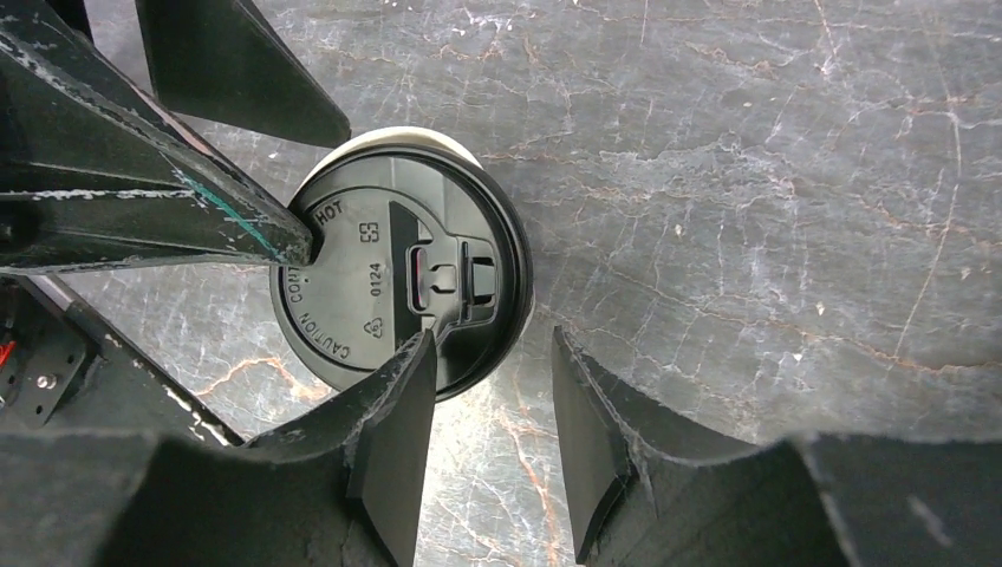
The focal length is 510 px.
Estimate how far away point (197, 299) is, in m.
0.342
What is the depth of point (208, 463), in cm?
3.8
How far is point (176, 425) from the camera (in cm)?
32.4
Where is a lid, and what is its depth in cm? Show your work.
Pixel: (422, 266)
Edge pixels: (315, 252), (531, 275)
Size in pixels = √((531 − 315)² + (275 − 252)²) = 217 px
Real size ≈ 7.1 cm
Depth = focal length × real size / size in pixels = 510 × 7.1 / 217 = 16.7 cm
